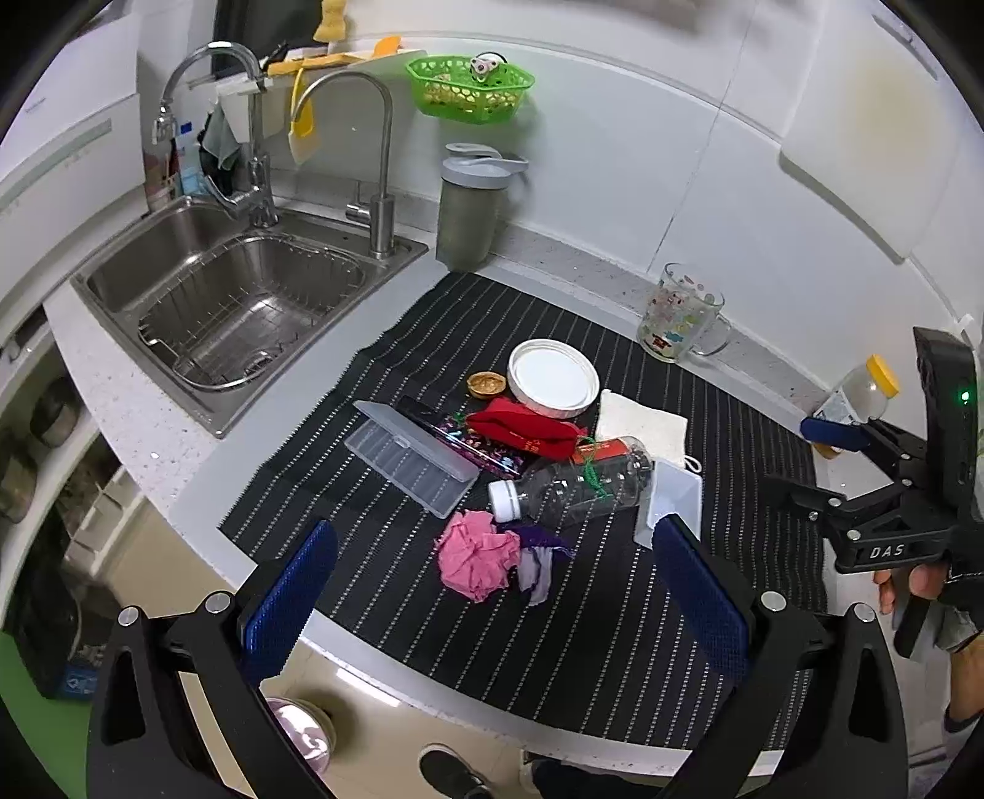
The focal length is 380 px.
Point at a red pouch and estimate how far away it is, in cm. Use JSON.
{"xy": [521, 426], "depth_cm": 28.5}
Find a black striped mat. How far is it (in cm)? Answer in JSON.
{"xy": [615, 615], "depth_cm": 26.4}
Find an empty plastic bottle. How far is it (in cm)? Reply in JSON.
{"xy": [578, 482], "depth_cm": 26.7}
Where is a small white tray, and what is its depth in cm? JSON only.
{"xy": [673, 501], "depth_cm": 33.5}
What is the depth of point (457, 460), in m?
0.296
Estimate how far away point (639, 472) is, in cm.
26.9
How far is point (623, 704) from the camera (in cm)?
21.8
